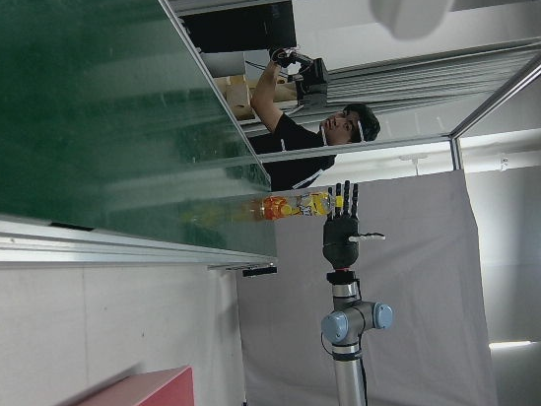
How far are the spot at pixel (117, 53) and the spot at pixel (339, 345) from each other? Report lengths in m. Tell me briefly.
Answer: About 1.09 m.
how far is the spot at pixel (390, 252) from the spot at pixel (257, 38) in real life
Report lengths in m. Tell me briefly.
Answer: Somewhere around 0.93 m.
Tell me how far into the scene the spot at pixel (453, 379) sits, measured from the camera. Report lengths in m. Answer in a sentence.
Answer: I'd say 1.67 m.
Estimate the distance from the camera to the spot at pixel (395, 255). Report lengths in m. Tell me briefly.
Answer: About 1.75 m.
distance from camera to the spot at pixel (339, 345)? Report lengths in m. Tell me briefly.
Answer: Somewhere near 1.26 m.
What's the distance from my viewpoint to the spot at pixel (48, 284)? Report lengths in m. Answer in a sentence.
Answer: That's 0.57 m.
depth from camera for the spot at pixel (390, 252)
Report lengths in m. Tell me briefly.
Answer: Close to 1.76 m.
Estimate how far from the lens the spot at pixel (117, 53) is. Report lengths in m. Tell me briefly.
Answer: Roughly 0.34 m from the viewpoint.
